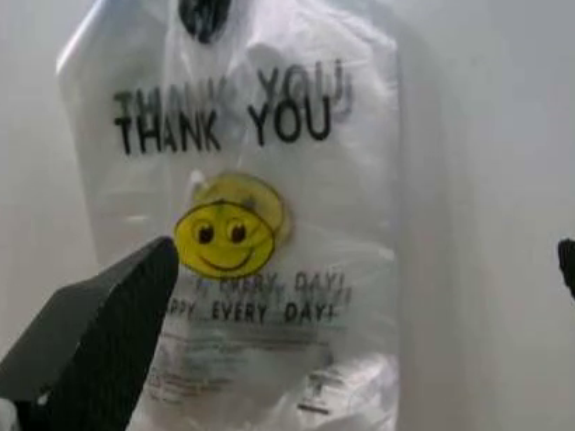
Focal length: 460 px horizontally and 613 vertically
Estimate the camera's range to the point at (453,330). A rough figure will do. Tell me briefly.
=> Looks like 47 centimetres.
Is the gap between the camera and the point at (452,197) smaller than 21 centimetres? (Y/N)
=> N
When you look at this picture and think about how far things are from the camera, which would you say is nearer, the point at (168,371) or the point at (358,98)? Answer in a sentence.
=> The closer one is the point at (358,98).
Determine whether the point at (487,205) is located at a distance greater than 68 centimetres from the camera. (Y/N)
=> N
Depth estimate for the point at (394,298), please. A rough figure will do. Tell me briefly.
=> Close to 41 centimetres.
